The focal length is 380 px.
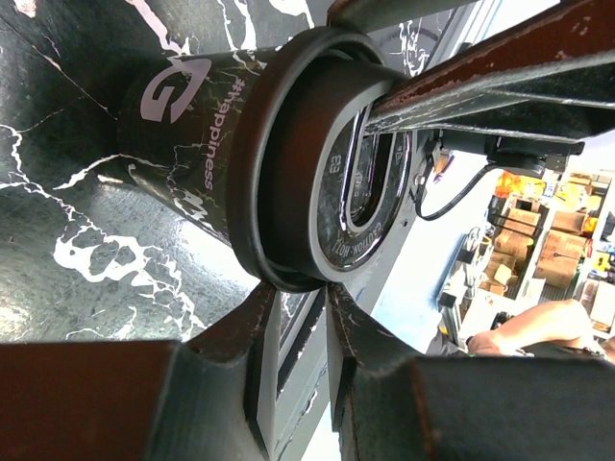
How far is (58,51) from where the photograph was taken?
0.436 feet

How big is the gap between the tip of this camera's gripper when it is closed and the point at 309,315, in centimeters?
21.2

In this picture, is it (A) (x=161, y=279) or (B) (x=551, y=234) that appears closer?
(A) (x=161, y=279)

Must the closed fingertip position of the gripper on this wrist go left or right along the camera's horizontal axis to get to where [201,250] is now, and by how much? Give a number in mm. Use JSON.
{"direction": "left", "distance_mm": 60}

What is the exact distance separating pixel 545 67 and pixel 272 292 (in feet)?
0.300

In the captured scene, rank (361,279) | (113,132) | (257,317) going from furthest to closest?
(361,279), (113,132), (257,317)

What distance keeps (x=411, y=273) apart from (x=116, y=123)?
1.575ft

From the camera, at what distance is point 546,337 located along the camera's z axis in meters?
0.974

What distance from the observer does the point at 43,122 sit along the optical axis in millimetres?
136

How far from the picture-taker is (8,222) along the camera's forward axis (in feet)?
0.446

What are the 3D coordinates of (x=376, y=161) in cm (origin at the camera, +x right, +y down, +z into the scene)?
(2.5, -2.6, 13.7)

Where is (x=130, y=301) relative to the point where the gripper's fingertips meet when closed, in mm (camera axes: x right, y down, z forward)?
(-88, 14, 38)

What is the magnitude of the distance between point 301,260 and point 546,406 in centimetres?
8.5

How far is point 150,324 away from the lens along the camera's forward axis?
0.663ft

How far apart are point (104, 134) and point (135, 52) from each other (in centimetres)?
3.7

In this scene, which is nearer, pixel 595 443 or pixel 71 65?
pixel 595 443

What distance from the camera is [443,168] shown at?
0.536 meters

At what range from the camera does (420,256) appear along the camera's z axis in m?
0.575

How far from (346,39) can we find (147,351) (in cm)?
10.4

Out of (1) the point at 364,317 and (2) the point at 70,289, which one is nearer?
(1) the point at 364,317

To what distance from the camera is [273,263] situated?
0.393ft

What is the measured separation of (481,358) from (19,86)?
6.30 inches

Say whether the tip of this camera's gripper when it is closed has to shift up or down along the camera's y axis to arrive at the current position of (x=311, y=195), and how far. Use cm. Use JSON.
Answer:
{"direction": "up", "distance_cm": 2.9}

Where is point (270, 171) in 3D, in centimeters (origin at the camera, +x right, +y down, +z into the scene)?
(-1.1, -1.7, 10.3)

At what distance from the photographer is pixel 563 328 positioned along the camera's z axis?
3.206 ft

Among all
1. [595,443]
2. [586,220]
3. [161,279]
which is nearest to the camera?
[595,443]

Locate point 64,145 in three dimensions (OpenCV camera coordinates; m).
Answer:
(-0.094, -0.034, 0.143)
